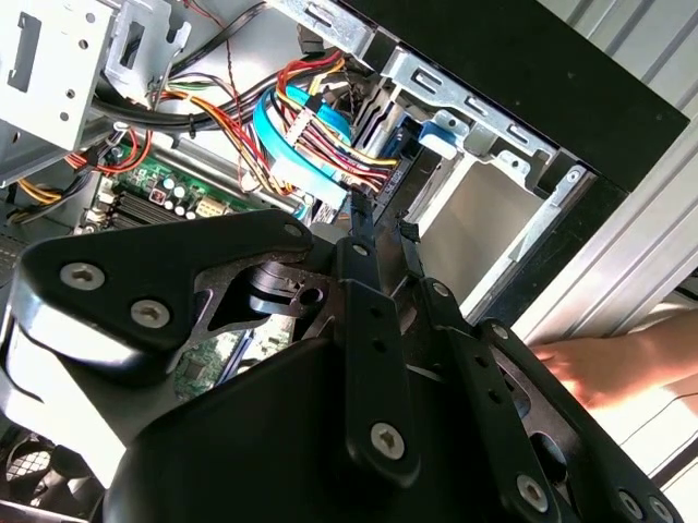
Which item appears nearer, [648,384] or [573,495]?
[573,495]

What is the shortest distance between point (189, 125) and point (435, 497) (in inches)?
10.64

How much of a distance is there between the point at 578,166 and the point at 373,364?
0.159 meters

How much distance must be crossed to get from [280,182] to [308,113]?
122mm

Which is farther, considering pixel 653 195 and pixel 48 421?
pixel 653 195

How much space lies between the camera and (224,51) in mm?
310

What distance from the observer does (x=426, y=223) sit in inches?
8.43

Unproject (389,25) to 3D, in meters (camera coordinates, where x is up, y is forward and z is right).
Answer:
(0.085, 0.155, 0.015)

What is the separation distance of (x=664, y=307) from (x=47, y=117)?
536 millimetres

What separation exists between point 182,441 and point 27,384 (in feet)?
0.117

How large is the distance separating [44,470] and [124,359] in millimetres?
368

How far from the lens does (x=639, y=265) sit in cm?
41.2

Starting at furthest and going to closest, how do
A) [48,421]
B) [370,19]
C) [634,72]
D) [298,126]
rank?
[634,72]
[298,126]
[370,19]
[48,421]

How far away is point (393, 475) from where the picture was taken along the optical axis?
0.060 meters

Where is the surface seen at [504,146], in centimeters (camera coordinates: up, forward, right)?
(5.2, 19.6, 7.2)

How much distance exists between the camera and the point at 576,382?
0.420 m

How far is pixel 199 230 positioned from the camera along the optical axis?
0.092 meters

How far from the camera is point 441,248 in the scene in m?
0.327

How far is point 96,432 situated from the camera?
6.4 cm

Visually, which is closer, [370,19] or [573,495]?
[573,495]

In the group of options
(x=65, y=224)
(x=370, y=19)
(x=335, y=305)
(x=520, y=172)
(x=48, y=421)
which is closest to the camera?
(x=48, y=421)

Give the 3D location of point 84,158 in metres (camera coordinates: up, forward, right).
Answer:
(0.069, 0.291, -0.179)

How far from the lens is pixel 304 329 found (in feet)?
0.380
